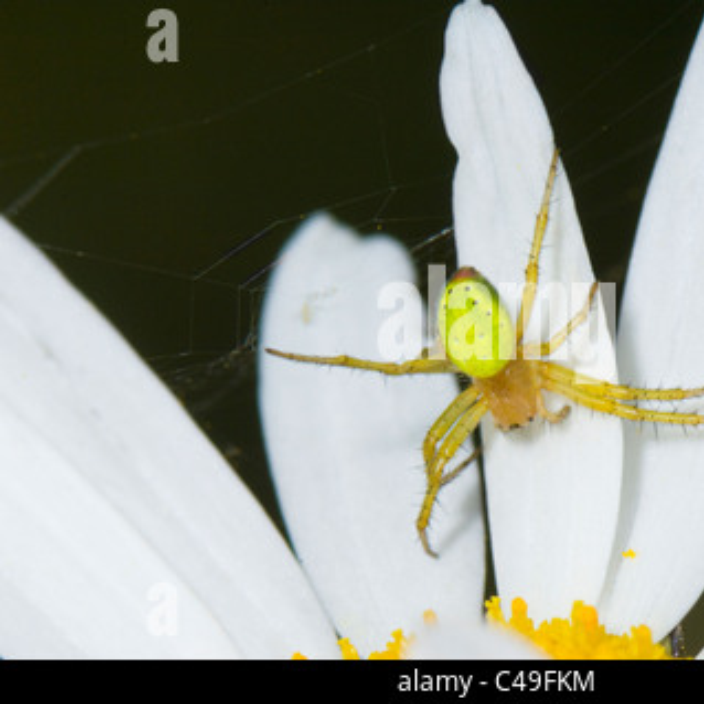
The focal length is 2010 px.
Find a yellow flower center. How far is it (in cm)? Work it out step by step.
Location: (546, 636)
Opposite edges: (294, 658), (665, 645)
Size in the image = √((665 − 294)² + (658 − 645)²) = 371 px
True size ≈ 1.3 cm
Depth = focal length × true size / size in the image = 2010 × 1.3 / 371 = 7.0 cm
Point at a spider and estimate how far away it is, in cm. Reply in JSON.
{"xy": [513, 371], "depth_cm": 7.9}
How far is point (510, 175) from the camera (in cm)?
7.5
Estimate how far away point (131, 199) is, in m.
0.08
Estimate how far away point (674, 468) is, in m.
0.07
